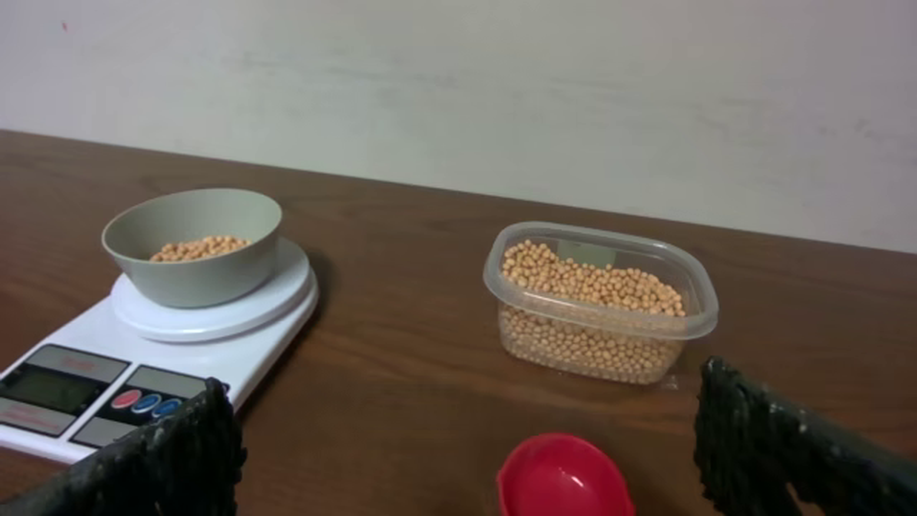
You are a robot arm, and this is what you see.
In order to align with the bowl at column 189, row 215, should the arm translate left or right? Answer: left
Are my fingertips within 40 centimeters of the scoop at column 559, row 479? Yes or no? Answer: yes
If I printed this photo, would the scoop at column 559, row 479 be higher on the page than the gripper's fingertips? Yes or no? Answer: no
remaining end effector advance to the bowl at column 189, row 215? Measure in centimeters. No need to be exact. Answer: 29 centimeters
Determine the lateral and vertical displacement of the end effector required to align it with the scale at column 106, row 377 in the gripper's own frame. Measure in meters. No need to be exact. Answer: left by 0.22 meters, then down by 0.12 meters
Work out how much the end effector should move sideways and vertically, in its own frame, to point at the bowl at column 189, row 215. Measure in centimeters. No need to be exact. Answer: left by 22 centimeters, then down by 6 centimeters
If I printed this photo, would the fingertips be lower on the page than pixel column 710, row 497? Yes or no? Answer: no
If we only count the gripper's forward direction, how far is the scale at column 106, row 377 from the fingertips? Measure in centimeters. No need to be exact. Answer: 16 centimeters
